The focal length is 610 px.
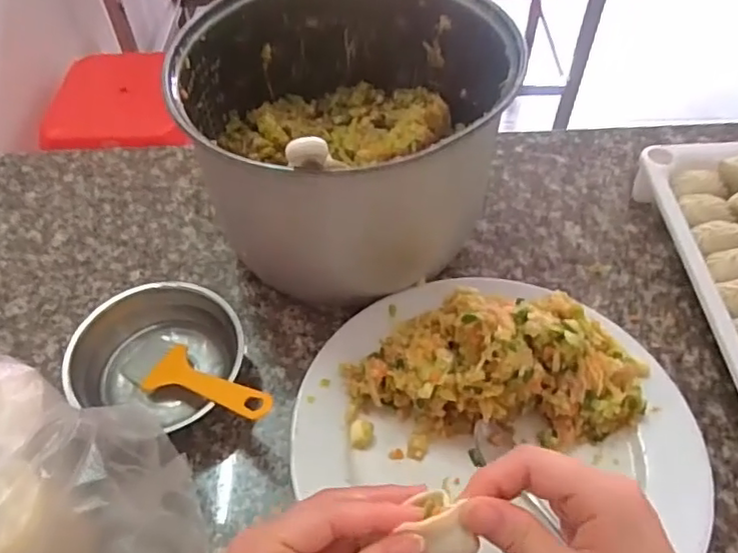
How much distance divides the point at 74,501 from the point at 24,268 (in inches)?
10.78

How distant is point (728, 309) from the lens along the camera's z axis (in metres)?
0.42

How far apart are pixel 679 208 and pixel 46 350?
49.7 centimetres

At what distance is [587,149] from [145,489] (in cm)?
47.7

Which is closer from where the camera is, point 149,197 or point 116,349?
point 116,349

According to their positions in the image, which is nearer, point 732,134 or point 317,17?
point 317,17

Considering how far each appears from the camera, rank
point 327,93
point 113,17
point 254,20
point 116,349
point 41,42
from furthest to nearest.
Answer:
1. point 113,17
2. point 41,42
3. point 327,93
4. point 254,20
5. point 116,349

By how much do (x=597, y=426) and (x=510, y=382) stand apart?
73mm

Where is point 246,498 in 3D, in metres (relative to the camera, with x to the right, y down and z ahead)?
(-0.079, 0.144, 0.382)

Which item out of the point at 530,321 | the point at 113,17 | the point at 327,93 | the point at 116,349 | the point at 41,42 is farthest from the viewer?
the point at 113,17

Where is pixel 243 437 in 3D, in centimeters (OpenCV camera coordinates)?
(-8.6, 11.1, 40.7)

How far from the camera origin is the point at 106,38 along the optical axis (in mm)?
1357

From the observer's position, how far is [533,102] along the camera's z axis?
5.839ft

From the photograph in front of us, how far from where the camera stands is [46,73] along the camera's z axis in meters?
1.16

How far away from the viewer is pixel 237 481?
0.39 m

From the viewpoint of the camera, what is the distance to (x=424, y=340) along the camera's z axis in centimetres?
38.8

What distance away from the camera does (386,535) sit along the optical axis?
0.851 feet

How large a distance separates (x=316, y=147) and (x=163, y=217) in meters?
0.27

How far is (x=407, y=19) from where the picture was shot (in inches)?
19.56

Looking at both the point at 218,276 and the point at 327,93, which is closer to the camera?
the point at 218,276

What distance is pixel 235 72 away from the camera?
1.615 feet

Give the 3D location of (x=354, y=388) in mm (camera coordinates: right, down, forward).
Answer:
(-10, 75, 401)

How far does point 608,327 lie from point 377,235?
0.17m
